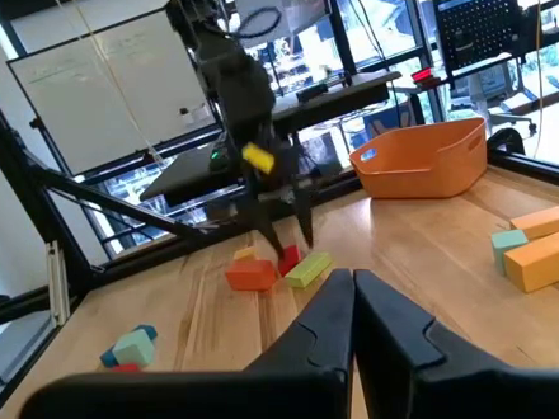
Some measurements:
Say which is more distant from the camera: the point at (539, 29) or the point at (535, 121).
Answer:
point at (535, 121)
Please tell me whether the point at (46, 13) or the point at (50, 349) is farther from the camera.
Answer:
point at (46, 13)
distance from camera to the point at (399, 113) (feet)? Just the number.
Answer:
11.1
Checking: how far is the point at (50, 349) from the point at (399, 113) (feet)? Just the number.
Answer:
10.6
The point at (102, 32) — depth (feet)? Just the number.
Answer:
10.0
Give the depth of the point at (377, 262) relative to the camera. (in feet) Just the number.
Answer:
1.6
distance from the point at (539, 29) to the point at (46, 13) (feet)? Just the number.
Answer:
10.8
